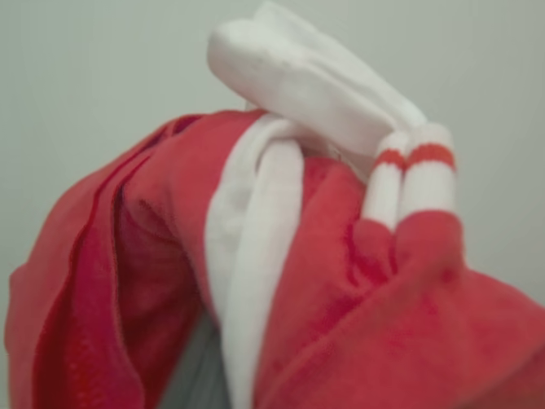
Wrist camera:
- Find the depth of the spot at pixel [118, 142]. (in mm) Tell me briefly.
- I'd say 632 mm.
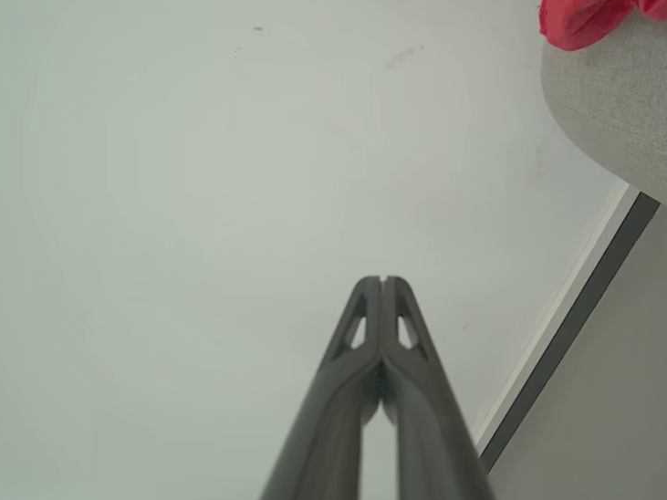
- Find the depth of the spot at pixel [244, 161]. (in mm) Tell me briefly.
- I'd say 586 mm.
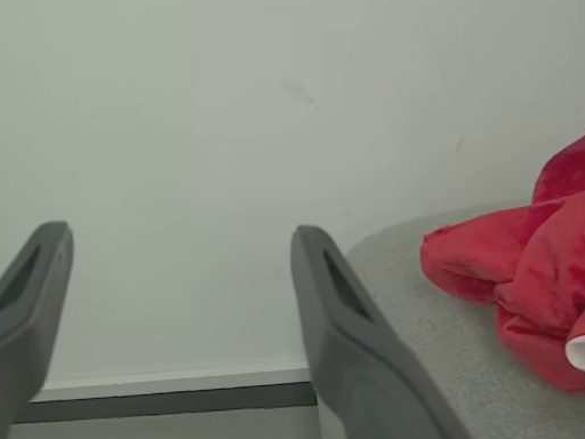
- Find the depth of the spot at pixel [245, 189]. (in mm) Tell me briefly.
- I'd say 642 mm.
